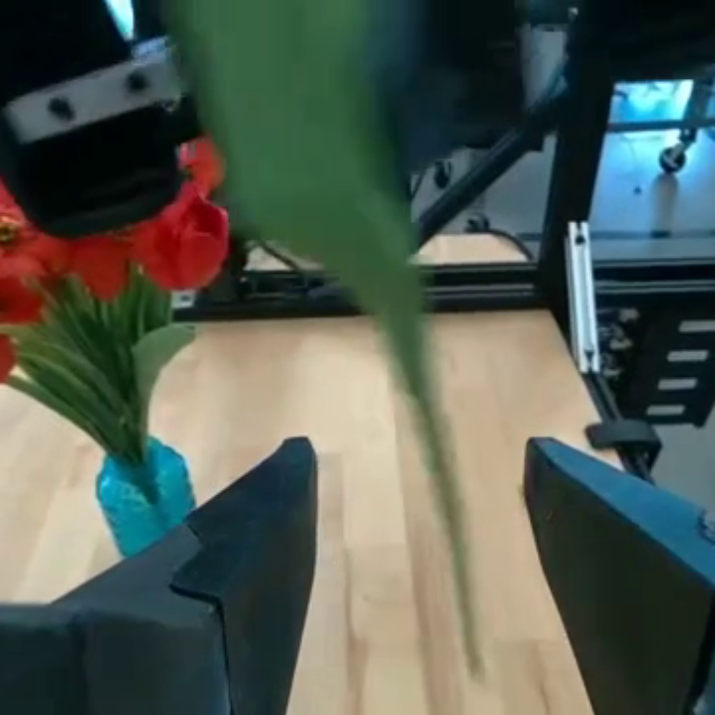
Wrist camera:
Q: Which half of the frame is the worse place to drop a tool that must not touch the blue vase, left or right?
A: Left.
Q: A hand reaching in from which edge of the photo is less likely to knock the blue vase, left or right?
A: Right.
